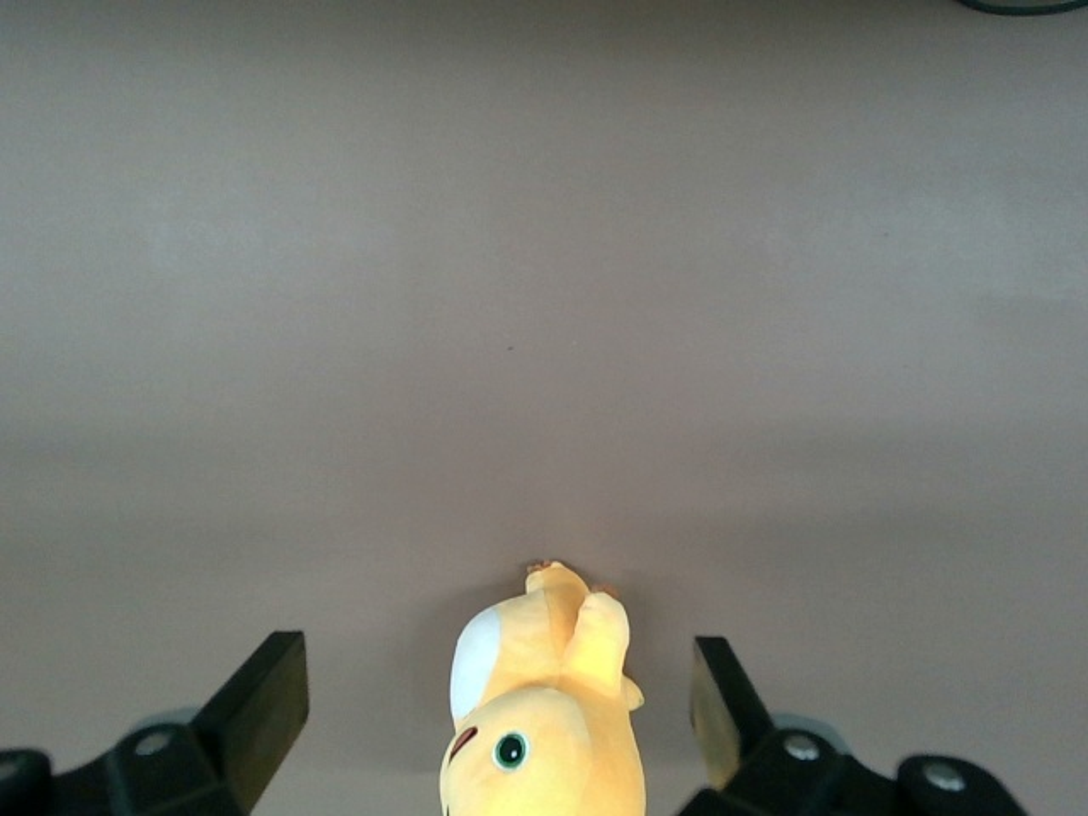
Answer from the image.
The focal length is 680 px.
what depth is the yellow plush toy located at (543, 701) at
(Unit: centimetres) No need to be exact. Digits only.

45

